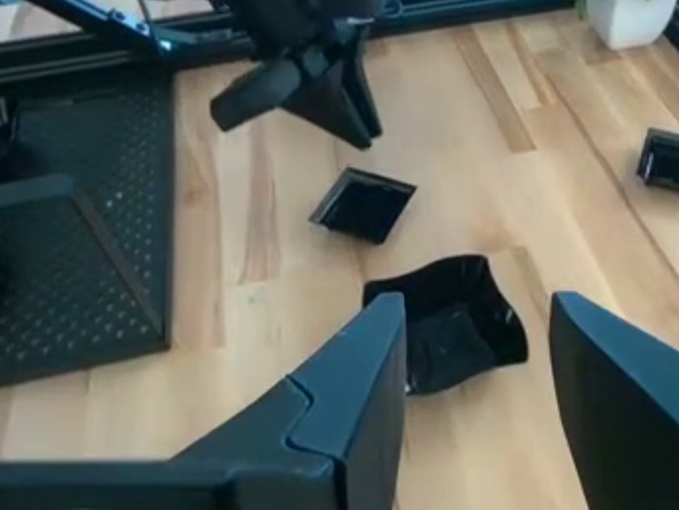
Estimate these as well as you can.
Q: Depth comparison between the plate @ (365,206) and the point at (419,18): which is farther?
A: Probably the point at (419,18).
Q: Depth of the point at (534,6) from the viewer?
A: Roughly 65.0 cm from the viewpoint.
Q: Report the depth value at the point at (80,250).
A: 51.8 cm, roughly.
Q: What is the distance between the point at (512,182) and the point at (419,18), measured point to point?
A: Close to 24.1 cm.
